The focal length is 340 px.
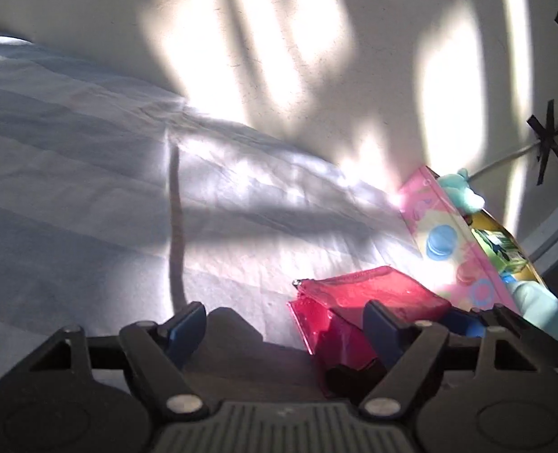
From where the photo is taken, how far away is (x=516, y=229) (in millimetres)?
633

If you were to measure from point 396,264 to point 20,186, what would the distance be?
0.325 m

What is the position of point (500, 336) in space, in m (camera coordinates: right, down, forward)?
(0.067, 0.033, 0.081)

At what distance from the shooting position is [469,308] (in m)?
0.295

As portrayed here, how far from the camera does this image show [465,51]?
340mm

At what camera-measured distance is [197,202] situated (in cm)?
22.8

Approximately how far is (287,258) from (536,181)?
0.605m

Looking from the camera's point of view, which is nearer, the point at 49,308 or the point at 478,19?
the point at 49,308

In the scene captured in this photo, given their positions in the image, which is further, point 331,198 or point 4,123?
point 331,198

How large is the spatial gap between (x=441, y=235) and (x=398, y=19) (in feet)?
0.853

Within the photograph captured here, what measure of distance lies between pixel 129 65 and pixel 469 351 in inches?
15.04

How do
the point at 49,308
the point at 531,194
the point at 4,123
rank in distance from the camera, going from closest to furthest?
the point at 49,308
the point at 4,123
the point at 531,194

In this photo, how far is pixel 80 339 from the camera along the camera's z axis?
81mm

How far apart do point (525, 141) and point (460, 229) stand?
288mm

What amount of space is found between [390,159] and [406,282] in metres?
0.278

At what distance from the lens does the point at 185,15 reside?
0.286 m

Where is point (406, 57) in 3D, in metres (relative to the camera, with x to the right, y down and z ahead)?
(0.152, -0.203, 0.346)

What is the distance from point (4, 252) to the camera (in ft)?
0.398

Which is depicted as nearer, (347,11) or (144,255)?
(144,255)

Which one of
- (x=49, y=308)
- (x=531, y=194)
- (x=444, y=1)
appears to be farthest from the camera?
(x=531, y=194)

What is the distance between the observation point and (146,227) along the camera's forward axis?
18.6 cm

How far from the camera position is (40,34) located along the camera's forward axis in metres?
0.255

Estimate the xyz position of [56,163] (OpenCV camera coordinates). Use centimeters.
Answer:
(-14.1, -4.0, 17.7)
